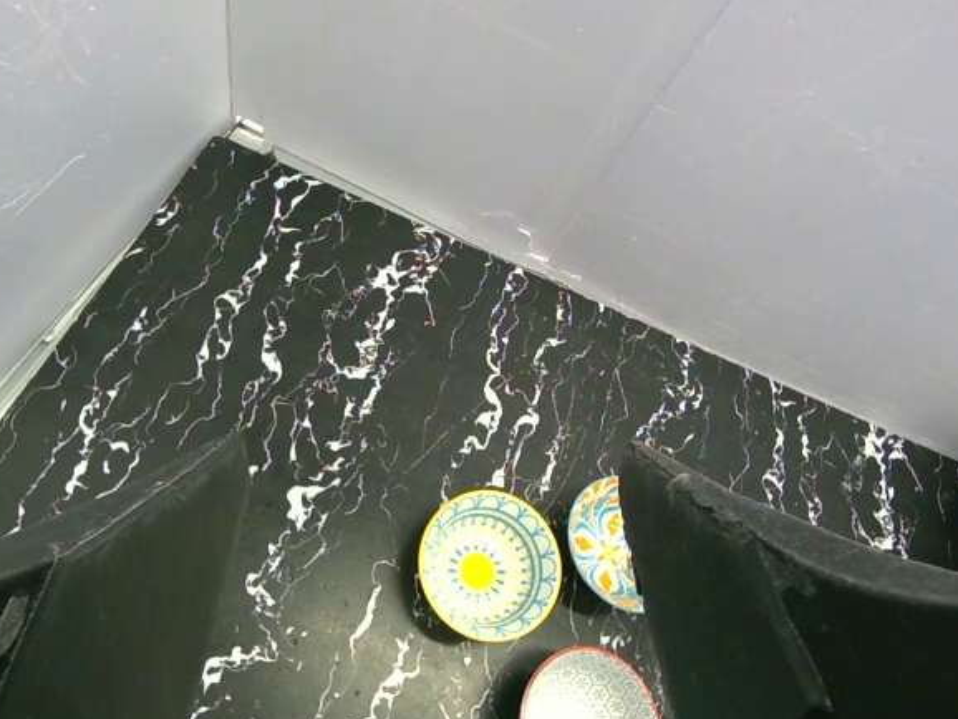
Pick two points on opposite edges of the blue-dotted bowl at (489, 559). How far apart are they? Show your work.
Real size: about 12.3 cm
Edges: (490, 489), (490, 641)
Size in pixels = 641 - 489 = 152 px
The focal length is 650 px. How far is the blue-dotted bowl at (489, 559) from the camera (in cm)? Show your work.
Depth = focal length * real size / size in pixels = 650 * 12.3 / 152 = 52.6 cm
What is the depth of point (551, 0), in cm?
52.7
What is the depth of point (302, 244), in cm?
69.0
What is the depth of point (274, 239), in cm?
68.3
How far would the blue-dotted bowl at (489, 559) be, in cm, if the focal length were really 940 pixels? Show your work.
Depth = focal length * real size / size in pixels = 940 * 12.3 / 152 = 76.1 cm
